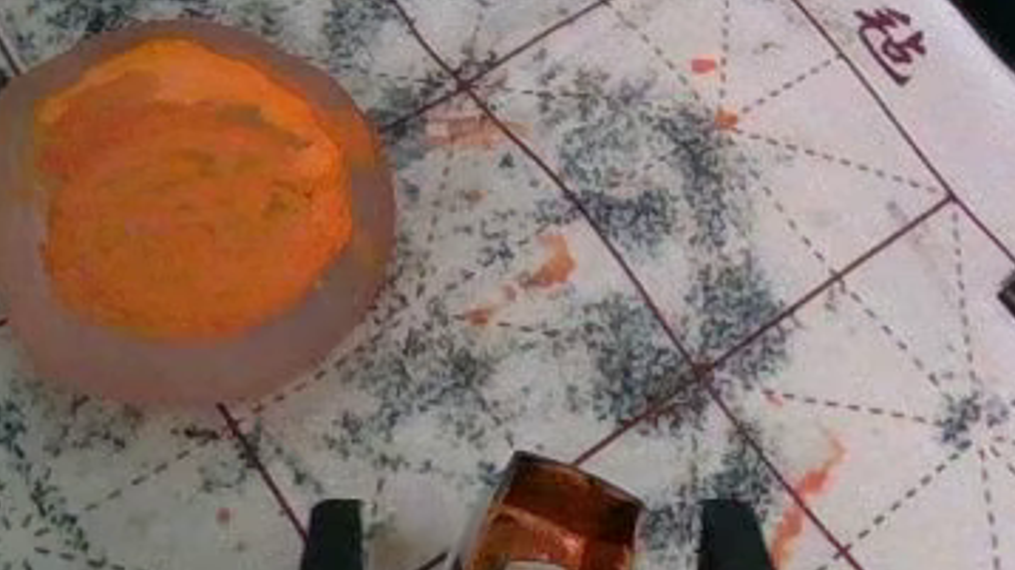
Teleop here, how wide is the orange ink at (194, 177) so I can set the jaws?
About 68 millimeters.
